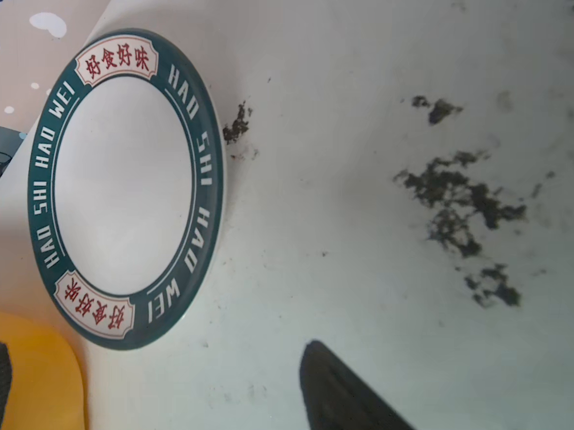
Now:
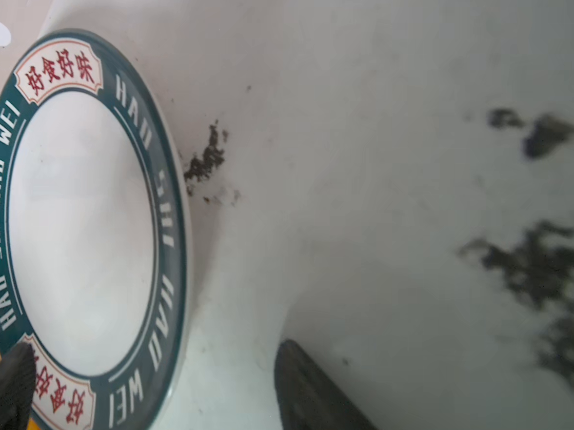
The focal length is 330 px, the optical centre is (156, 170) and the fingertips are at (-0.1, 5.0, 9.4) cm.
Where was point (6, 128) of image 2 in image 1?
[60, 104]
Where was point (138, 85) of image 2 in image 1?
[191, 71]
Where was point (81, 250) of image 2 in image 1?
[121, 202]
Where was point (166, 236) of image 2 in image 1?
[204, 179]
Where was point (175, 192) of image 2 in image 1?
[216, 146]
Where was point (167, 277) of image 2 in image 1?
[204, 208]
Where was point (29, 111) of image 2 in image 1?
[83, 91]
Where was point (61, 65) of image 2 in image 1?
[120, 55]
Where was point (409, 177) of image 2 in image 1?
[368, 136]
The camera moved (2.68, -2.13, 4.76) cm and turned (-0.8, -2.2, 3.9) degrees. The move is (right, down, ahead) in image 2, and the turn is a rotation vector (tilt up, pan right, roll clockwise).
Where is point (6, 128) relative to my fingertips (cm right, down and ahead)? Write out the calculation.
Match in image 1: (60, 104)
Lens distortion: small
Corrected for the turn = (60, 104) rotated by (0.8, 2.2, -3.9) degrees = (69, 106)
Parallax in x = 69 - 6 = 63 px
Pixels from centre = 69 - 156 = -87 px
Depth = (focal length * move right - pixels from centre * move ahead) / parallax = (330 * 2.68 - (-87) * 4.76) / 63 = (884.4 - (-414.12)) / 63 = 1298.52 / 63 = 20.6 cm
Right of the camera: about -9.4 cm
Down from the camera: about -2.4 cm
Offset = (right, down, depth) - fingertips = (-9.4, -2.4, 20.6) - (-0.1, 5.0, 9.4) = (-9.3, -7.4, 11.2) cm
Would closing now pinch that exact spot? no
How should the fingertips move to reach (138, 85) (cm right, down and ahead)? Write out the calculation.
Match in image 1: (191, 71)
Lens distortion: small
Corrected for the turn = (191, 71) rotated by (0.8, 2.2, -3.9) degrees = (197, 63)
Parallax in x = 197 - 138 = 59 px
Pixels from centre = 197 - 156 = 41 px
Depth = (focal length * move right - pixels from centre * move ahead) / parallax = (330 * 2.68 - 41 * 4.76) / 59 = (884.4 - 195.16) / 59 = 689.24 / 59 = 11.7 cm
Right of the camera: about -0.7 cm
Down from the camera: about -2.8 cm
Offset = (right, down, depth) - fingertips = (-0.7, -2.8, 11.7) - (-0.1, 5.0, 9.4) = (-0.6, -7.8, 2.3) cm
Would closing now pinch that exact spot? no
